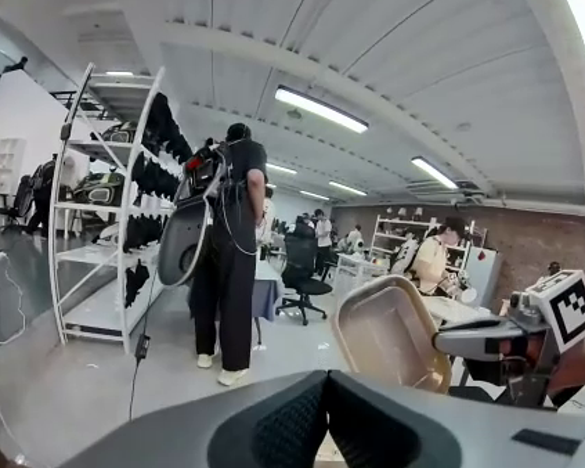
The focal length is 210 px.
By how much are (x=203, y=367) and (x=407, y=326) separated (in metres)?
1.575

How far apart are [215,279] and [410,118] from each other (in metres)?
2.945

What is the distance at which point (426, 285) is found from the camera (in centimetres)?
144.3

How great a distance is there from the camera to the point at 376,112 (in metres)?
2.323

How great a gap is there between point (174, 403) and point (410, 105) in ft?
11.793

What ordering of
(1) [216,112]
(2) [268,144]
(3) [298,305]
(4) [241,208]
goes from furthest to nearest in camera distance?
(2) [268,144] → (1) [216,112] → (3) [298,305] → (4) [241,208]

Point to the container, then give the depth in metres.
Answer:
(393,333), 0.212 metres

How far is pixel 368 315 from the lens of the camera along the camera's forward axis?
8.45 inches

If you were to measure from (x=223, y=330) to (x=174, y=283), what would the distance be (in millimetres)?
475

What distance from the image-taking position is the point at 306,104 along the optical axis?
2.335 metres

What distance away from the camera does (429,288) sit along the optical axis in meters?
1.427

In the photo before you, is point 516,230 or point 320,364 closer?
point 320,364

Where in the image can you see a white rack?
(109, 223)

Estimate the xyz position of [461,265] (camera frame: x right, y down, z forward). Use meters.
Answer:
(3.175, 0.492, 3.159)

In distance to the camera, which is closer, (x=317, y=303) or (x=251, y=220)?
(x=251, y=220)

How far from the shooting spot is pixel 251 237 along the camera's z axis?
1234mm

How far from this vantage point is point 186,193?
1210 mm

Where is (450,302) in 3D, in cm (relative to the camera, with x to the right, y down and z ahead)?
(125.8, 51.8, 132.2)

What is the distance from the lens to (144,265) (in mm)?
1566
